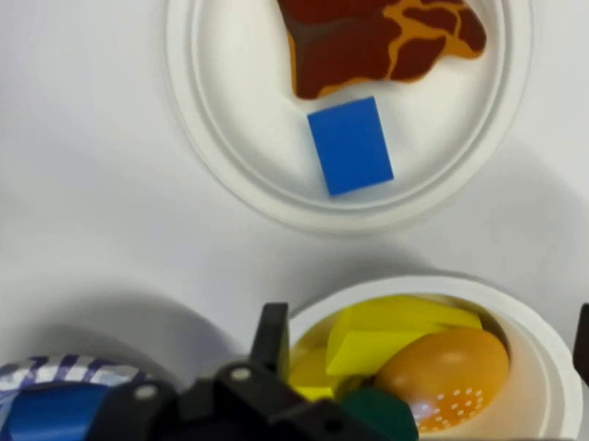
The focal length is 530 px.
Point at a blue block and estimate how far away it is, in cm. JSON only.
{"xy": [344, 124], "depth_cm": 23.7}
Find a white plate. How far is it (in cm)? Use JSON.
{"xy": [447, 113], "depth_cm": 24.9}
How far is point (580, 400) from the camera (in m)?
0.251
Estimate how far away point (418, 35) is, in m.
0.231
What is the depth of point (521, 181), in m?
0.265
